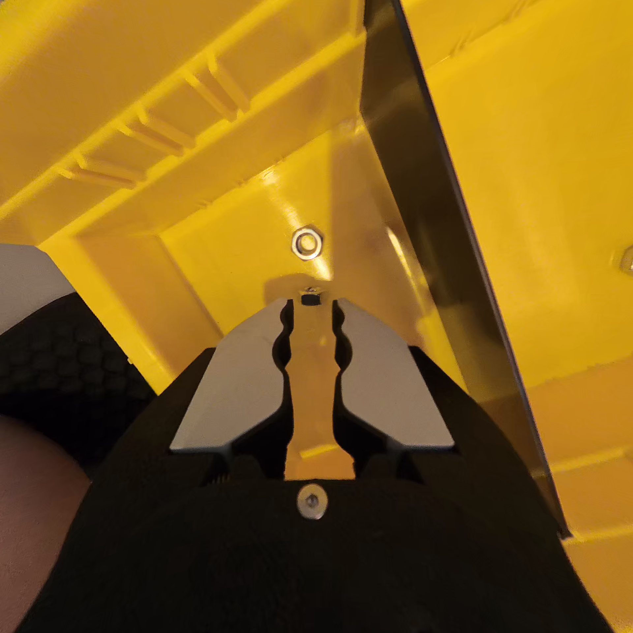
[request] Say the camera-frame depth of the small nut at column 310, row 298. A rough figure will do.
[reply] 0.14 m
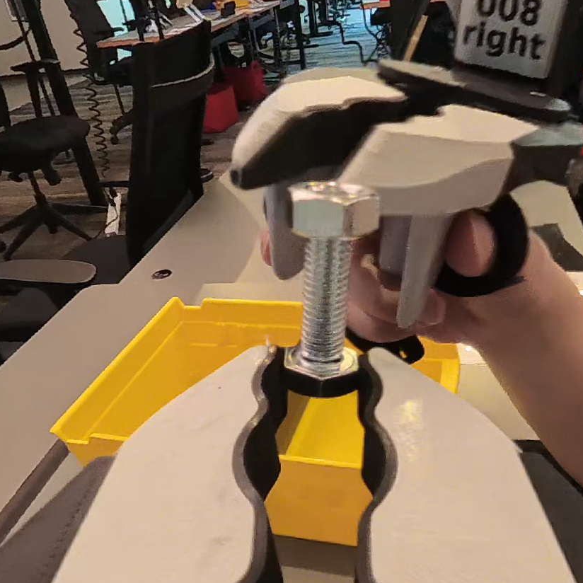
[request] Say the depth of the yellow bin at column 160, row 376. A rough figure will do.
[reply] 0.57 m
